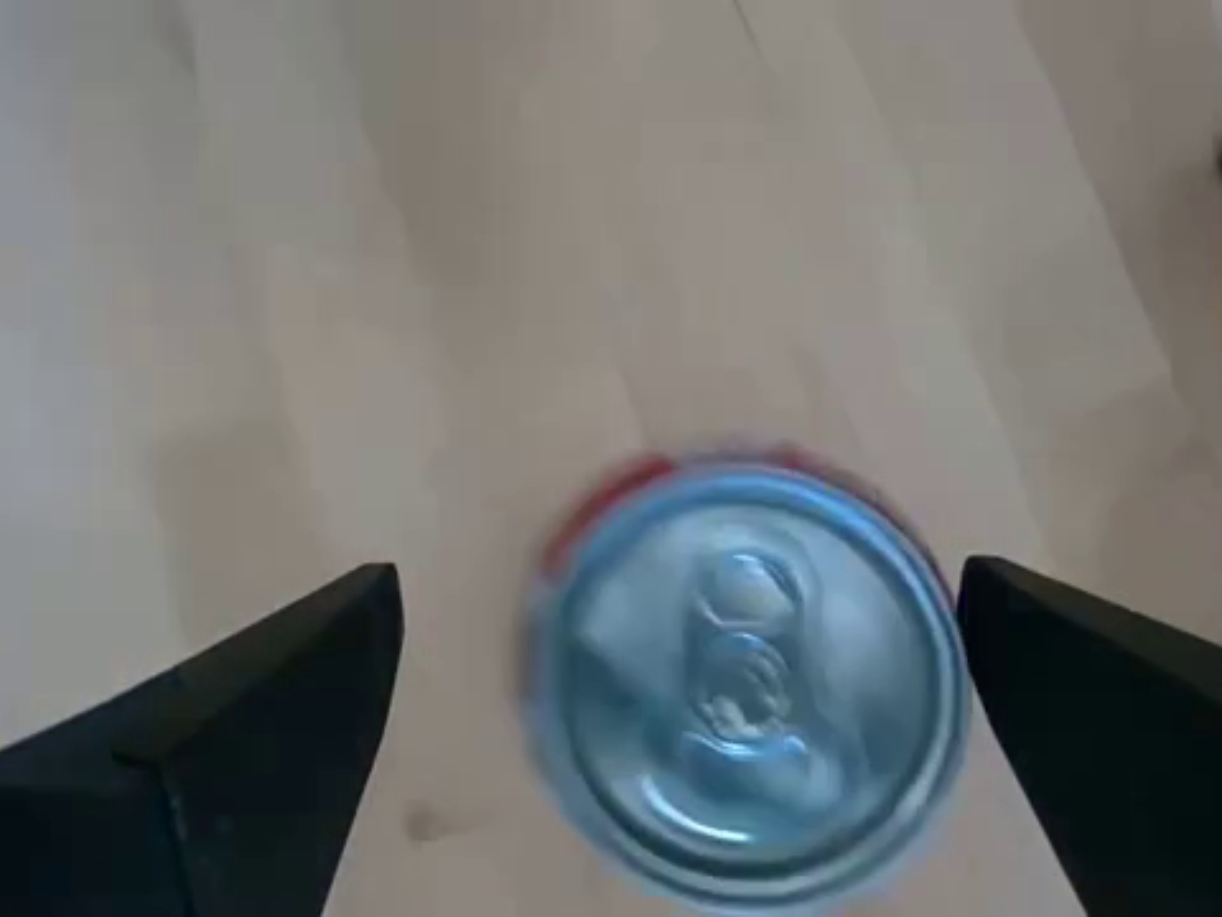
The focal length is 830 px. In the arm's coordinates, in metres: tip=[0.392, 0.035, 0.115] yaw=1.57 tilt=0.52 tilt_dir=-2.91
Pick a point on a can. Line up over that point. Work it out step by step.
Can: at (744, 691)
Where the gripper would land: (699, 592)
Gap right in the image: about 0.011 m
Gap up in the image: about -0.025 m
Image right, in the arm's axes = (cos(yaw), sin(yaw)) = (cos(1.57), sin(1.57)) = (0.001, 1.000)
Image up, in the arm's axes = (-sin(yaw), cos(yaw)) = (-1.000, 0.001)
Move = gap right * image right + gap up * image up = 0.011 * (0.001, 1.000) + (-0.025) * (-1.000, 0.001) = (0.025, 0.011) m
Target = tip + move = (0.392, 0.035) + (0.025, 0.011) = (0.417, 0.046) m
Distance to move = sqrt(0.025^2 + 0.011^2) = 0.027 m
Lined up already (within 0.02 m)? 0.027 >= 0.02, so no
